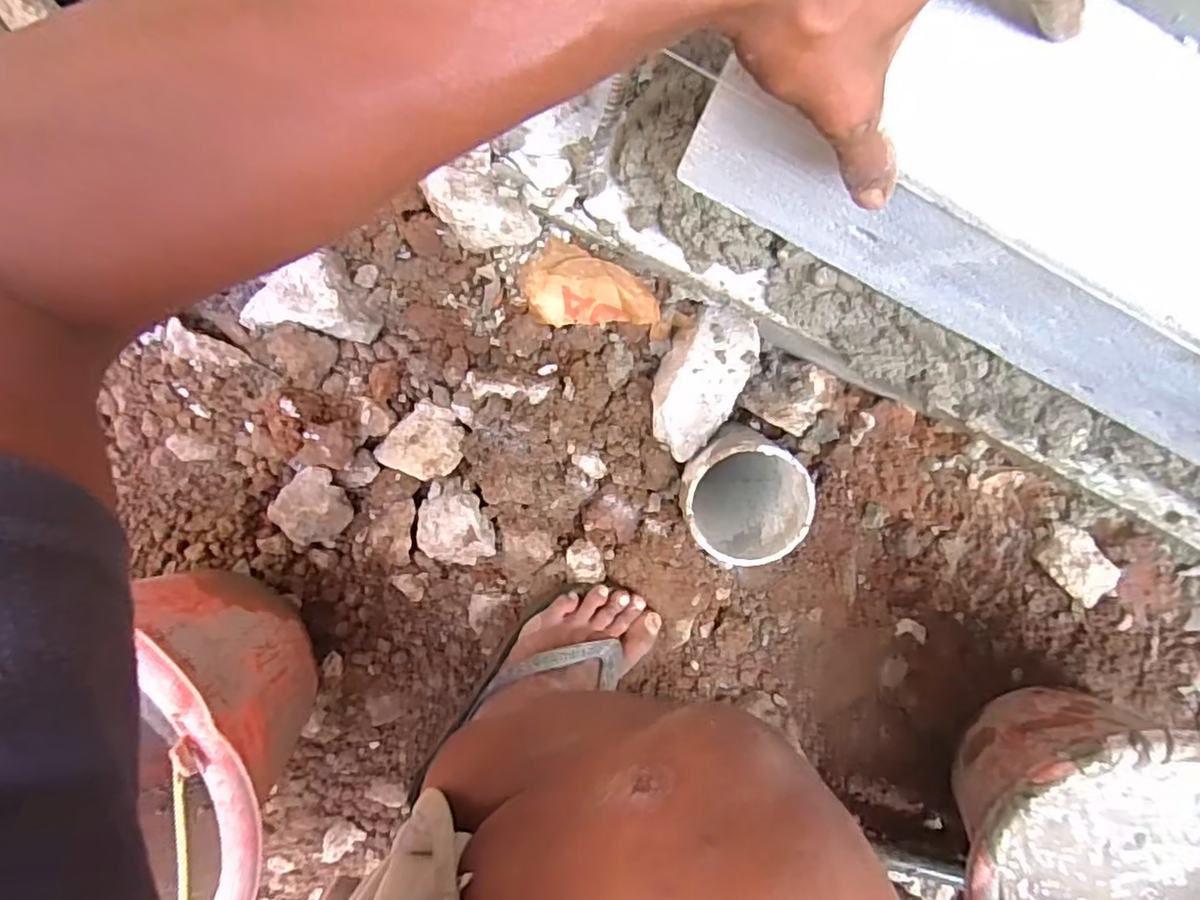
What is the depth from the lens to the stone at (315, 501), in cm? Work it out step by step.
Edge pixels: (276, 526), (330, 472)
Physical size across the view ≈ 7.0 cm
Size in the image = √((330 − 276)² + (526 − 472)²) = 76 px
Focal length ≈ 630 px
Distance from the camera = focal length × physical size ÷ size in the image = 630 × 7.0 ÷ 76 = 58.0 cm
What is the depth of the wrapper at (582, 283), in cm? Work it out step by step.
Edge pixels: (526, 262), (655, 323)
Physical size across the view ≈ 13.0 cm
Size in the image = √((655 − 526)² + (323 − 262)²) = 143 px
Distance from the camera = focal length × physical size ÷ size in the image = 630 × 13.0 ÷ 143 = 57.3 cm
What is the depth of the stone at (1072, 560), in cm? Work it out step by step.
Edge pixels: (1051, 525), (1115, 589)
Physical size across the view ≈ 8.9 cm
Size in the image = √((1115 − 1051)² + (589 − 525)²) = 91 px
Distance from the camera = focal length × physical size ÷ size in the image = 630 × 8.9 ÷ 91 = 61.6 cm
